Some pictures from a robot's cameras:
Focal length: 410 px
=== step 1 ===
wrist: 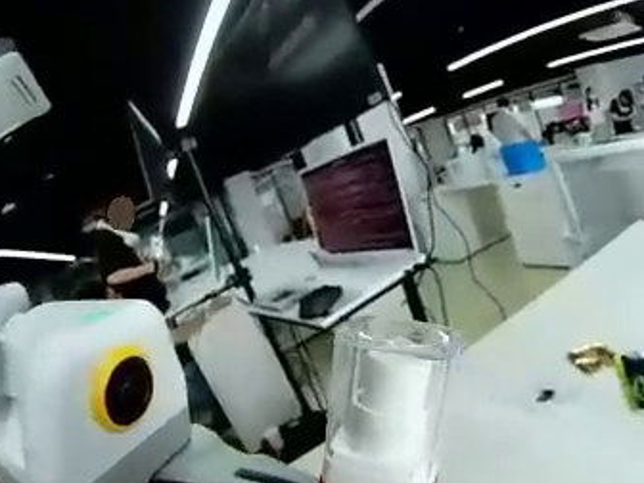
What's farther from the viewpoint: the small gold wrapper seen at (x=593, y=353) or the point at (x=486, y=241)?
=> The point at (x=486, y=241).
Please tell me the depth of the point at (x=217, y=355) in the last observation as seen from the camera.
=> Its depth is about 1.74 meters.
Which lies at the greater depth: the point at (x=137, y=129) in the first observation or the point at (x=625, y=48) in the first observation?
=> Looks like the point at (x=625, y=48) in the first observation.
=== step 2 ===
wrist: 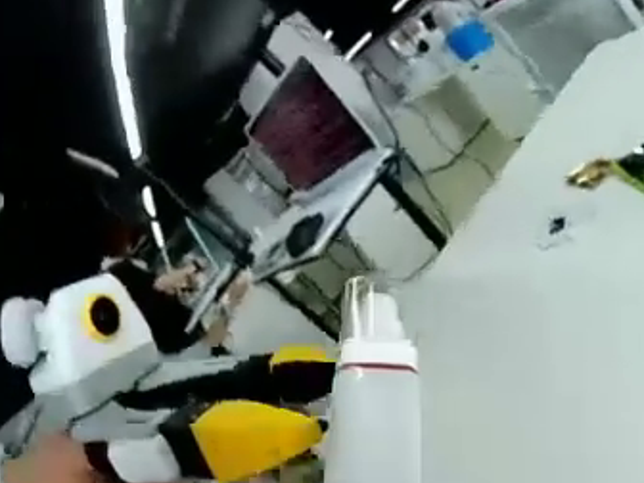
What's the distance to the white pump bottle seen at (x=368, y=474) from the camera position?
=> Depth: 0.09 meters.
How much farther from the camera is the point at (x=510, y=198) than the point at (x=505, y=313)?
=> 0.18 meters behind.
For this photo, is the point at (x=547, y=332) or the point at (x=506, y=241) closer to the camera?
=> The point at (x=547, y=332) is closer.
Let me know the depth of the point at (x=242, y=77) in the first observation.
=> Around 0.96 meters.
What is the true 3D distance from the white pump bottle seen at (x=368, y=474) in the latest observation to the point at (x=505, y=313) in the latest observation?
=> Roughly 0.31 meters in a straight line.
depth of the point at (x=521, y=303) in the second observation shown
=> 0.34 meters from the camera.
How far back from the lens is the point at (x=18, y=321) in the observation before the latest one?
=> I'd say 0.10 meters.
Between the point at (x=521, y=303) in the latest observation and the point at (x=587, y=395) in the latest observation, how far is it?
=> I get 0.14 meters.
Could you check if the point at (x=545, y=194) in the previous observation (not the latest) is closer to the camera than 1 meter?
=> No.
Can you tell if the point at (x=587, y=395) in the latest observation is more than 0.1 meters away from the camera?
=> Yes.
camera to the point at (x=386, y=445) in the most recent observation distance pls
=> 0.10 meters or so.
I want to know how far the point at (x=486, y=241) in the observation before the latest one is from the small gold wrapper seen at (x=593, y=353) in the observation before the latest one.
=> That's roughly 3.59 meters.
